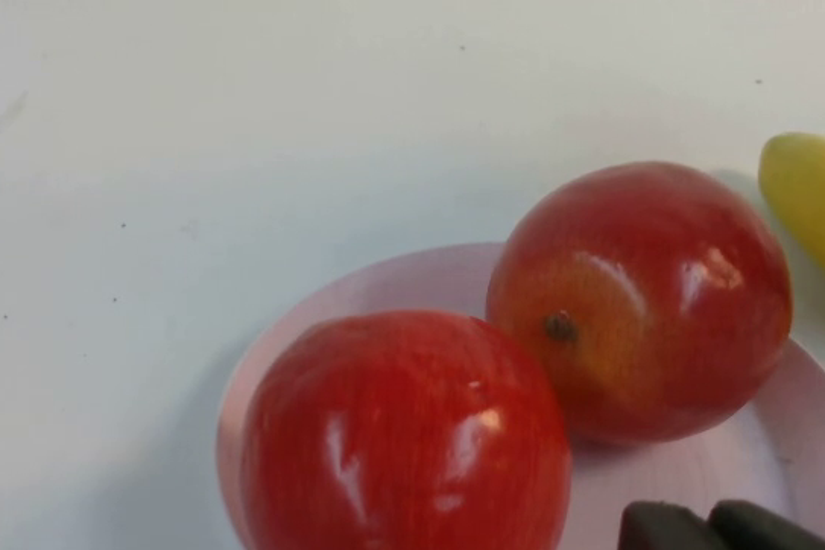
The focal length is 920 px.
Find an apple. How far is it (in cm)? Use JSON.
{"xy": [407, 455], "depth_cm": 19.1}
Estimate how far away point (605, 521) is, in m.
0.27
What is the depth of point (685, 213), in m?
0.23
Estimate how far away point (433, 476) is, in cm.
19.1
